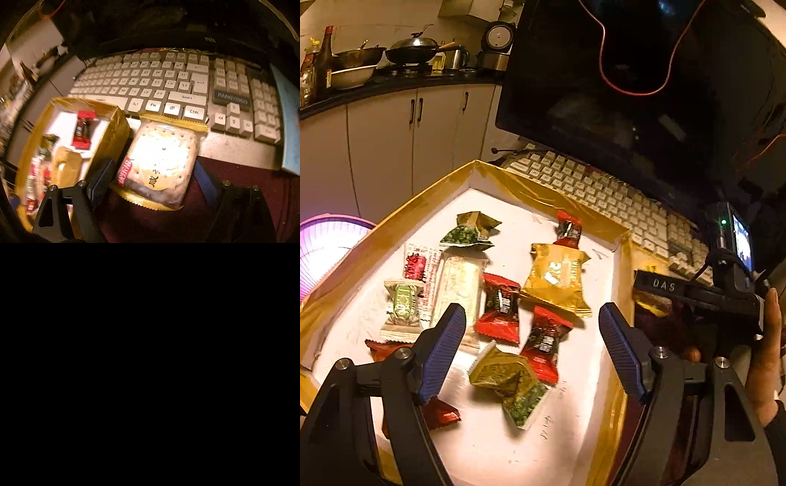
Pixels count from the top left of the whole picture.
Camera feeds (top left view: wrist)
the dark red cloth at column 234, row 179 observed depth: 94 millimetres
depth order the white keyboard at column 150, row 84 vs the box at column 110, row 131 - farther: The white keyboard
more remote of the surface at column 155, row 77 and the surface at column 210, row 122: The surface at column 155, row 77
distance camera to the surface at column 232, row 88: 119 millimetres
the surface at column 237, row 124 depth: 103 millimetres
spatial distance the box at column 110, row 131 to the surface at column 155, row 77: 99 millimetres
